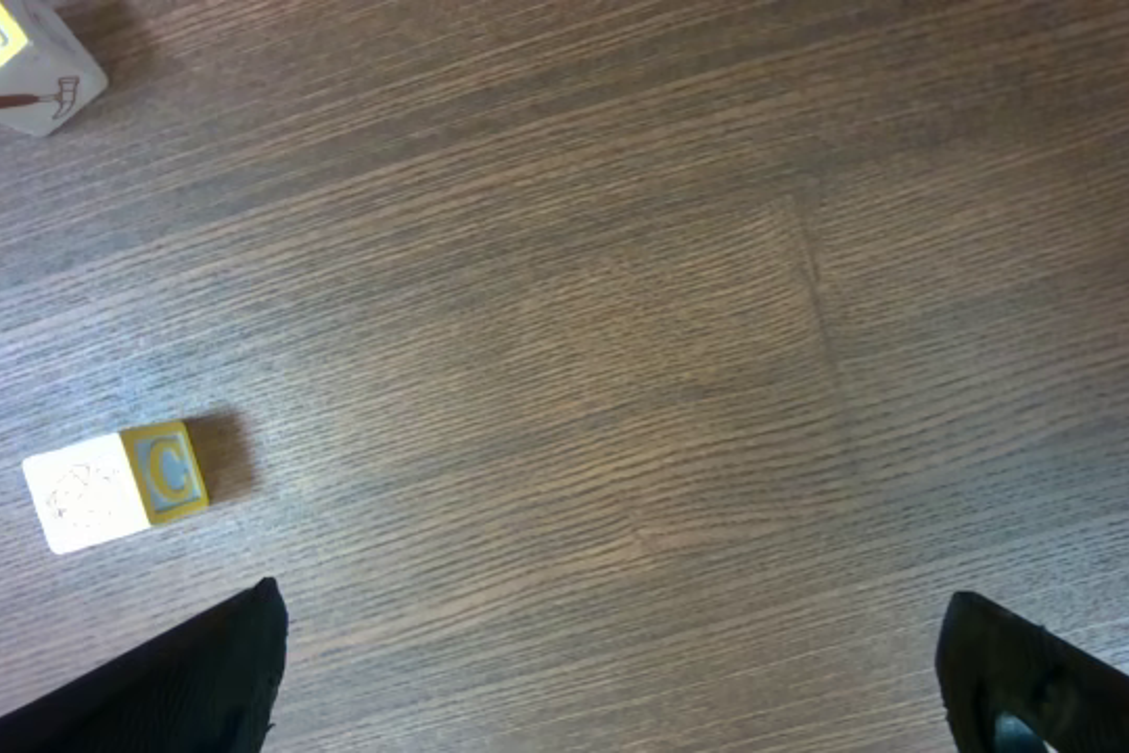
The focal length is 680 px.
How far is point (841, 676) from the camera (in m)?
0.225
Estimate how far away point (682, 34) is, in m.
0.217
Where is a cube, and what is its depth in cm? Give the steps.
Location: (113, 484)
Edge pixels: (101, 437), (130, 531)
Span in pixels = √((130 − 101)² + (531 − 437)²) = 98 px
Real span ≈ 2.8 cm
Distance = focal length × real span / span in pixels = 680 × 2.8 / 98 = 19.4 cm
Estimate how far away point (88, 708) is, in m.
0.062
